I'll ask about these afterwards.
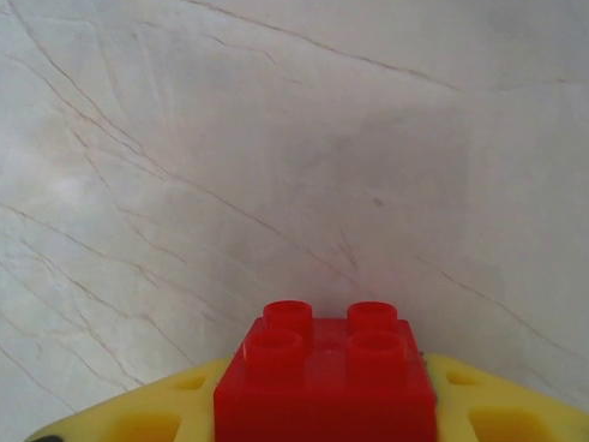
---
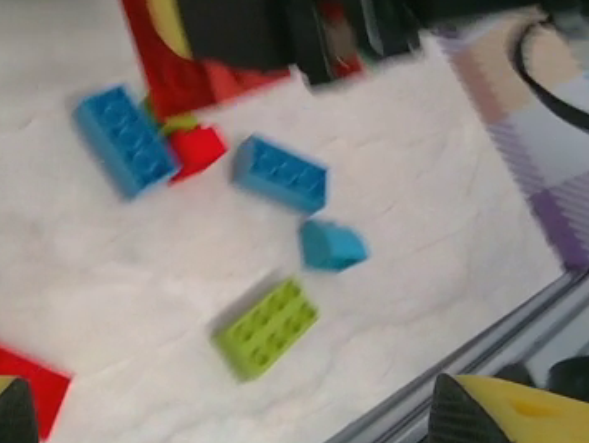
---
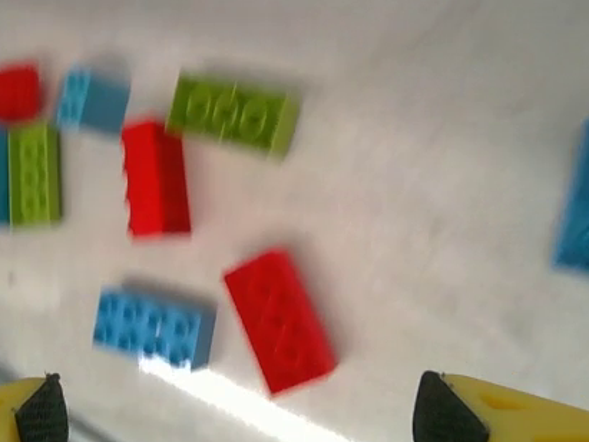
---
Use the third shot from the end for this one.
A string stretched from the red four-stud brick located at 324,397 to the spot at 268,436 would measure 0.4 inches.
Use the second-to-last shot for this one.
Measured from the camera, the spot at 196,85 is 9.3 inches away.
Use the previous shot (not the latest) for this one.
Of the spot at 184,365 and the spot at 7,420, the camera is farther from the spot at 184,365.
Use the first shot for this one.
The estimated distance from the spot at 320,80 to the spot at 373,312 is 1.9 inches.
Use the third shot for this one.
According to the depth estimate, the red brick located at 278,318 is 10.7 inches from the camera.
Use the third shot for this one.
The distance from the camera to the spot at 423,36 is 10.9 inches.
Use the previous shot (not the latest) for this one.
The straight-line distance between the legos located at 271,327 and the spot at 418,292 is 6.2 inches.
